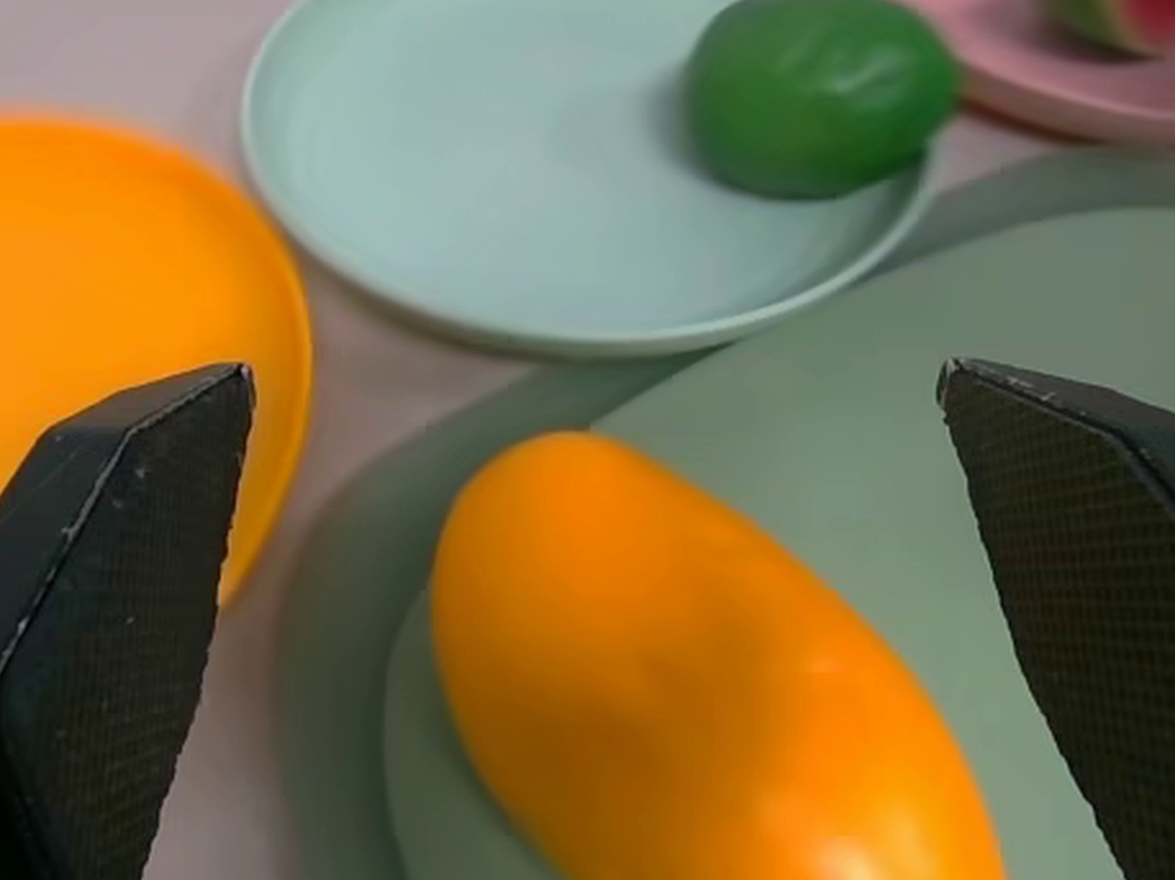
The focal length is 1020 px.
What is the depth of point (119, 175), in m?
0.276
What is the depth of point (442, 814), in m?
0.179
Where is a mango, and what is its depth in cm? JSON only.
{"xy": [717, 701], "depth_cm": 15.1}
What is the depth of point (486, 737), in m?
0.167
